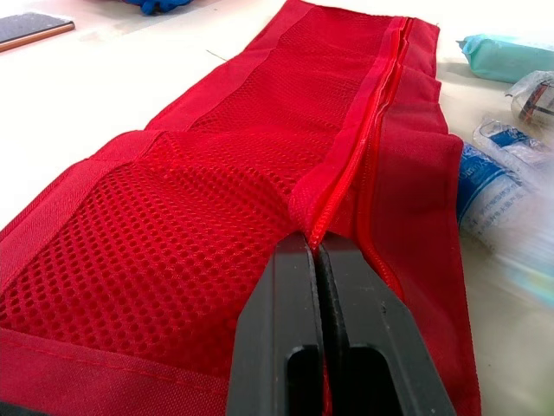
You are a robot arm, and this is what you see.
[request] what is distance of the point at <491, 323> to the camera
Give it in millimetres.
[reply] roughly 118 mm
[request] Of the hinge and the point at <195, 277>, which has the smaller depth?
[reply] I can't find the hinge in this picture.
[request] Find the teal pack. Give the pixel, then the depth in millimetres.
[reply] <506, 56>, 267 mm
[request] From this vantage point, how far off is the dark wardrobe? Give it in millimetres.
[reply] No dark wardrobe in view, so I can't say.
